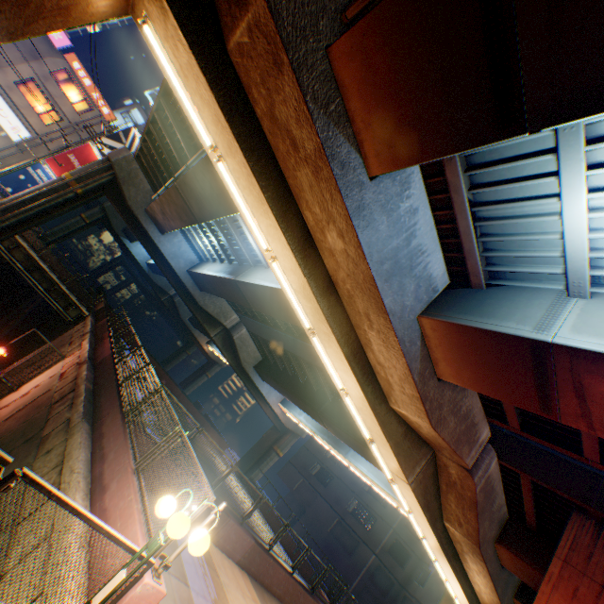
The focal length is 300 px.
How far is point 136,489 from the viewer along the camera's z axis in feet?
19.9

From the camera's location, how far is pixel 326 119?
16.2 feet

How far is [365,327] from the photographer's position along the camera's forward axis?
7.47 meters

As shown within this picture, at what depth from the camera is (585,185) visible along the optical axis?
4504 mm

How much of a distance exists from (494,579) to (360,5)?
62.1ft

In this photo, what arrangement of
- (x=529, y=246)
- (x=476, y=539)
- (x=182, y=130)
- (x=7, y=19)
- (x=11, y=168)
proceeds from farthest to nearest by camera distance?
(x=11, y=168)
(x=182, y=130)
(x=476, y=539)
(x=529, y=246)
(x=7, y=19)

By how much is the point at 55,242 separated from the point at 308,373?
41.4 m

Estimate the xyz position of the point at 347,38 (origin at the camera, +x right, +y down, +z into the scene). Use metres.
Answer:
(0.68, -3.92, 4.49)

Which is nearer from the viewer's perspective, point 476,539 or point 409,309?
point 409,309

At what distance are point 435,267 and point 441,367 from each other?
253 cm

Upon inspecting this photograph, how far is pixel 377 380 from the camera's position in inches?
345

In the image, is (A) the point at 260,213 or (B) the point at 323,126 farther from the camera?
(A) the point at 260,213

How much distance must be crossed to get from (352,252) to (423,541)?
15.3 metres

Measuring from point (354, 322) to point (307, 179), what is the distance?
3.69 metres

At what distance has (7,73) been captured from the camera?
2620cm

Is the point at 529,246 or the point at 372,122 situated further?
the point at 529,246

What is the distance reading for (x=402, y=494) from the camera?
11.8 m

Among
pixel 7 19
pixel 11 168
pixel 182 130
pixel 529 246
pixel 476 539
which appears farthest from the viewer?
pixel 11 168

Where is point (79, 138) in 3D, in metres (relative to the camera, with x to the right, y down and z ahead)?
(-21.69, -15.98, 29.47)

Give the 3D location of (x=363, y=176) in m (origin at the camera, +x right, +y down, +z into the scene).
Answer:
(1.14, -2.32, 5.56)

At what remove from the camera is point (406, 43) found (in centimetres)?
398

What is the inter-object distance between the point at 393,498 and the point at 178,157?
24.3 meters

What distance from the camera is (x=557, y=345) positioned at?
4965 mm
